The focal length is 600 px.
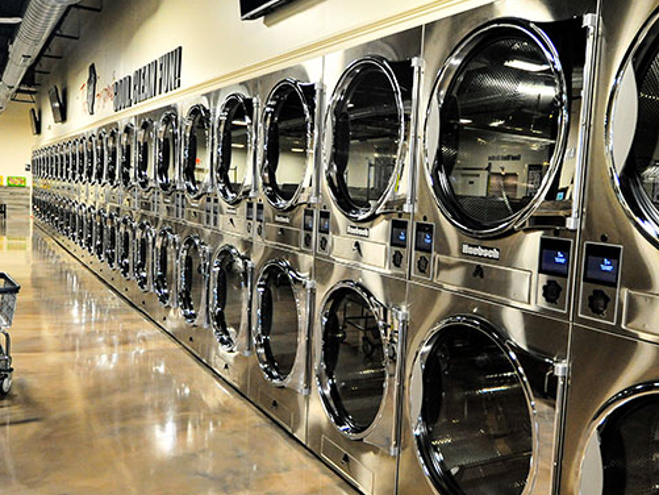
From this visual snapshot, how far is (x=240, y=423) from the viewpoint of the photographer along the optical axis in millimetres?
3708

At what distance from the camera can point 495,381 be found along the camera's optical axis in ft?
7.53

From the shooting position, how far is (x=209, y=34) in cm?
498

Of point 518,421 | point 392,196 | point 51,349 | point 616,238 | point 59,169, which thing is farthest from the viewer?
point 59,169

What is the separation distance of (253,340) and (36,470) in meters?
1.45

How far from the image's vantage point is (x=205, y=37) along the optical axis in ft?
16.6

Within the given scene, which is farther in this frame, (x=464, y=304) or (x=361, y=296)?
(x=361, y=296)

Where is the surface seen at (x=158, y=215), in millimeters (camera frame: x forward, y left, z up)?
(5972, 1709, 320)

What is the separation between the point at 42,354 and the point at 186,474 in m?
2.57

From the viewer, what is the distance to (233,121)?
14.7 ft

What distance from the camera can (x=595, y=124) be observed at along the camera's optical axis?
1795mm

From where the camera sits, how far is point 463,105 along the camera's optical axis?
7.77 ft

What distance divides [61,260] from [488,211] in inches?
386

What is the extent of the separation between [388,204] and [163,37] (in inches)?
180

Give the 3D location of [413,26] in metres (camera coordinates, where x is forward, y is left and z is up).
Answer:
(2.54, -0.35, 0.92)

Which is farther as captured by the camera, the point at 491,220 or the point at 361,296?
the point at 361,296

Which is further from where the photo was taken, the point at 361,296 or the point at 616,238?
the point at 361,296

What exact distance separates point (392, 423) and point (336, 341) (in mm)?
707

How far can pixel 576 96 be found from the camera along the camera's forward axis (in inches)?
72.1

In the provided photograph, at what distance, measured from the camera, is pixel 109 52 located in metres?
8.86

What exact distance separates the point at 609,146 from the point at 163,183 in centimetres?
468

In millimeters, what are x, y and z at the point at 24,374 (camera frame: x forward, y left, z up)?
(4449, 2293, -955)

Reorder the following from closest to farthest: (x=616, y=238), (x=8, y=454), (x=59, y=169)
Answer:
(x=616, y=238) → (x=8, y=454) → (x=59, y=169)
